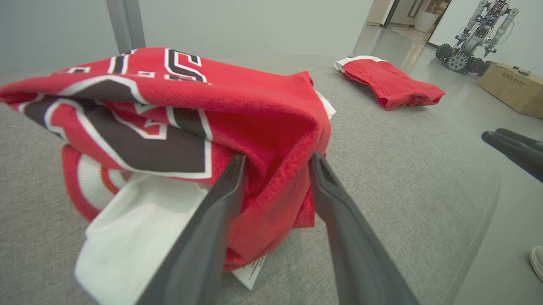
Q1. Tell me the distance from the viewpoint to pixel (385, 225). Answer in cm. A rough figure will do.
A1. Roughly 19 cm

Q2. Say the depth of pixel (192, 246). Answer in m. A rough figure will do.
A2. Roughly 0.06 m

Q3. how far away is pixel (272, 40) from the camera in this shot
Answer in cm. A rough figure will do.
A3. Roughly 80 cm

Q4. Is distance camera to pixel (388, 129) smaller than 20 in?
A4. Yes

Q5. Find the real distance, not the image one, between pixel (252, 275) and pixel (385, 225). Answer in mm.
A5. Roughly 129 mm

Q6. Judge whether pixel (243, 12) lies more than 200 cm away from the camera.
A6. No

